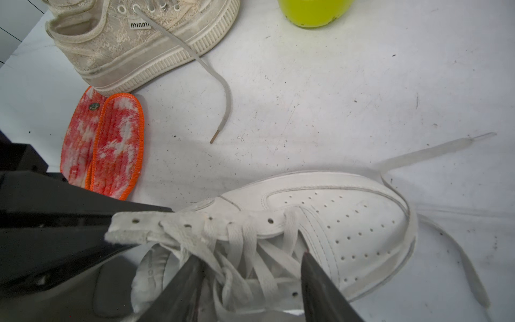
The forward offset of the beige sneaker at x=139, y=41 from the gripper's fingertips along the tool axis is 21 cm.
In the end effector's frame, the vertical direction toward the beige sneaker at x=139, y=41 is up.
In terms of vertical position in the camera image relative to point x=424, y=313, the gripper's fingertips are further up.
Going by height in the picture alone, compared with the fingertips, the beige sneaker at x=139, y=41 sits higher.
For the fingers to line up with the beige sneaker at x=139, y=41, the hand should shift 15 cm left.
